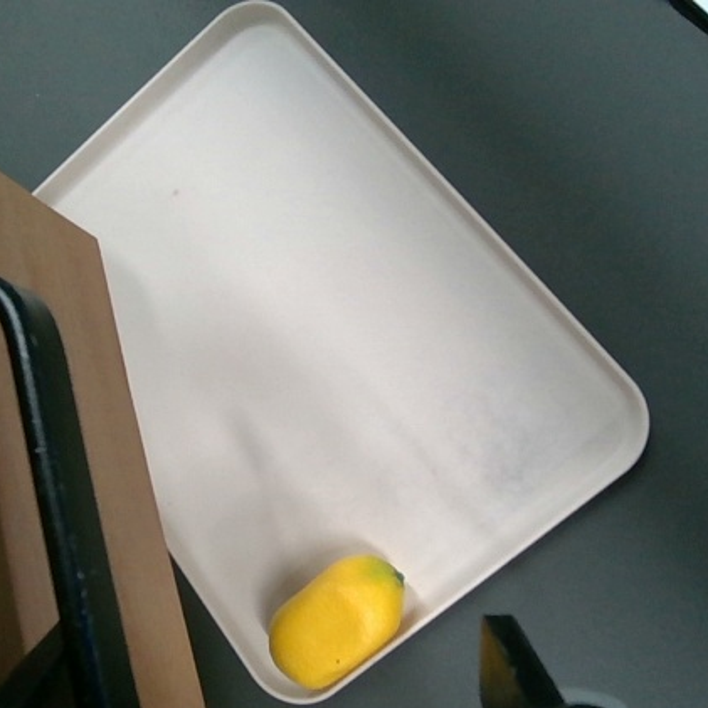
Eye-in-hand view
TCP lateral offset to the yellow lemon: Right 2 centimetres.
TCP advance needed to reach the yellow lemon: 17 centimetres.
